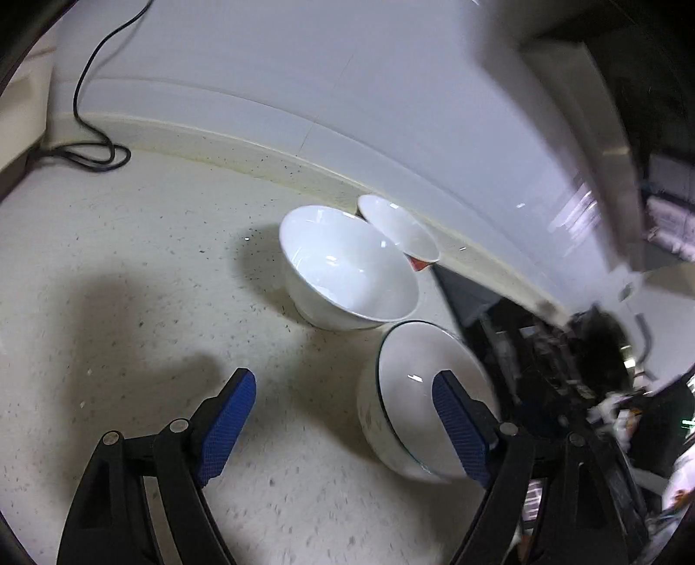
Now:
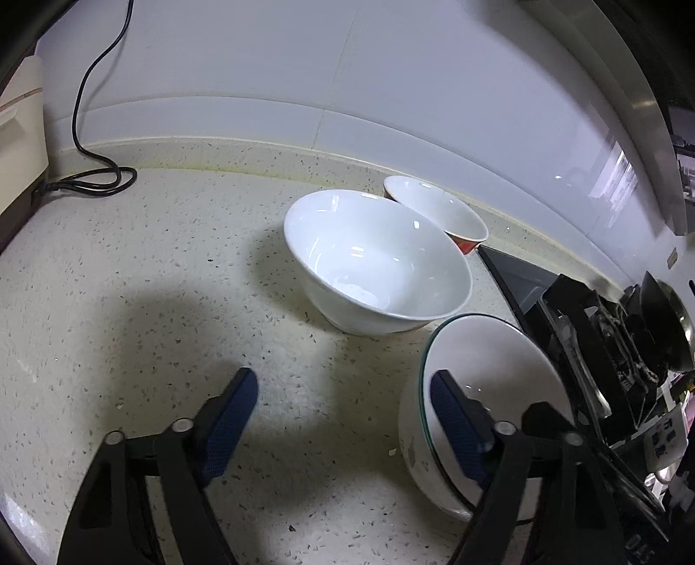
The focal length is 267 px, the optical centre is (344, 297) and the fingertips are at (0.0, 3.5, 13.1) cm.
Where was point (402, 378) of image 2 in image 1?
[359, 366]
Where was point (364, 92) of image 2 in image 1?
[353, 112]
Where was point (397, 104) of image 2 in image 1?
[380, 127]
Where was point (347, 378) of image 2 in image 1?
[315, 363]
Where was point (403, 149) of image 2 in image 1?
[377, 168]
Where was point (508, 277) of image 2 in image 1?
[456, 292]
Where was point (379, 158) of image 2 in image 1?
[355, 173]
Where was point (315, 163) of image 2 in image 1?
[297, 170]
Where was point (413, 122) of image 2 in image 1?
[391, 146]
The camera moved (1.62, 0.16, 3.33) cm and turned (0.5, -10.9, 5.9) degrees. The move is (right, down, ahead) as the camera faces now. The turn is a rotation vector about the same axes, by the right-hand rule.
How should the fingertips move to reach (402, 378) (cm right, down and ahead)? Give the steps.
Same point in image 1: (359, 366)
Lens distortion: too large to triangulate
Estimated depth ≈ 14.9 cm
Right of the camera ≈ 3.4 cm
Down from the camera ≈ 4.7 cm
Offset = (right, down, depth) − fingertips = (3.4, 4.7, 14.9) − (0.0, 3.5, 13.1) = (3.4, 1.2, 1.8) cm
Would the fingertips close on that exact spot? maybe
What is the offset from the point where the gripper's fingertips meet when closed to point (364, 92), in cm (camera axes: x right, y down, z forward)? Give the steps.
Same point in image 1: (353, 112)
Lens distortion: too large to triangulate
Estimated depth ≈ 21.5 cm
Right of the camera ≈ 2.1 cm
Down from the camera ≈ -21.2 cm
Offset = (right, down, depth) − fingertips = (2.1, -21.2, 21.5) − (0.0, 3.5, 13.1) = (2.1, -24.7, 8.4) cm
Would the fingertips close on that exact spot? no
